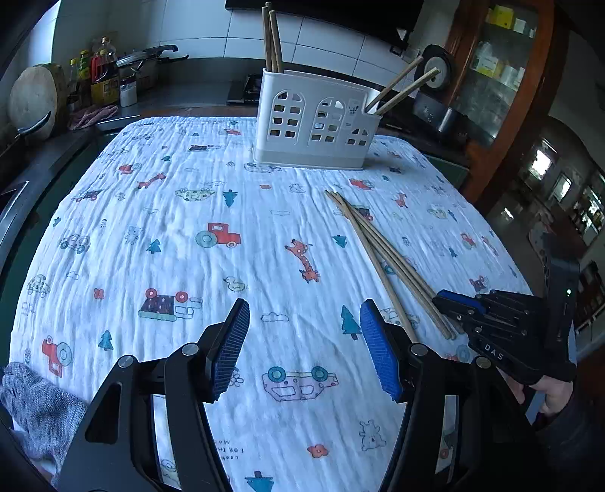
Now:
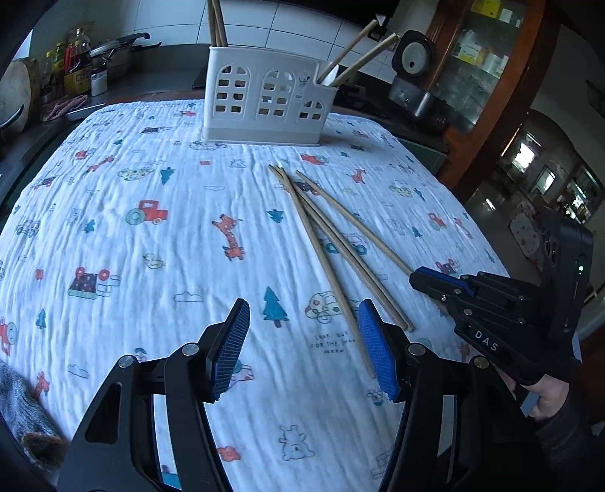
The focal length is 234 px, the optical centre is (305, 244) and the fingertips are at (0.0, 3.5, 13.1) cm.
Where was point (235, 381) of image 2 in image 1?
[322, 388]
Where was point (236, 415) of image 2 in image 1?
[325, 417]
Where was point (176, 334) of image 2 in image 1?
[267, 351]
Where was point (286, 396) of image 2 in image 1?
[364, 397]
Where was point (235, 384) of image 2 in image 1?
[322, 390]
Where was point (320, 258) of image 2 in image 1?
[382, 279]
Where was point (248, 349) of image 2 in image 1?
[332, 359]
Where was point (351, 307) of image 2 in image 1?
[409, 320]
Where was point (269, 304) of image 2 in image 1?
[345, 320]
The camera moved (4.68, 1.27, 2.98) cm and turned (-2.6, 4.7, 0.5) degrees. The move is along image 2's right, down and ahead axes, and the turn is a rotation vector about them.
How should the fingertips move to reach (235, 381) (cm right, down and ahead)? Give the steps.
Same point in image 1: (322, 388)
Lens distortion: too large to triangulate
Estimated depth ~ 12.6 cm
Right of the camera ~ -4.5 cm
Down from the camera ~ 8.8 cm
Offset = (right, down, depth) - fingertips = (-4.5, 8.8, 12.6) - (0.0, 3.5, 13.1) = (-4.5, 5.3, -0.5) cm
If I closed now, would that point be between the fingertips? no
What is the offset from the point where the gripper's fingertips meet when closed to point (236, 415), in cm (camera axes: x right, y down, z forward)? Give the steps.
Same point in image 1: (325, 417)
Lens distortion: too large to triangulate
Estimated depth ~ 11.1 cm
Right of the camera ~ -4.3 cm
Down from the camera ~ 10.6 cm
Offset = (right, down, depth) - fingertips = (-4.3, 10.6, 11.1) - (0.0, 3.5, 13.1) = (-4.3, 7.1, -2.0) cm
If I closed now, would that point be between the fingertips? no
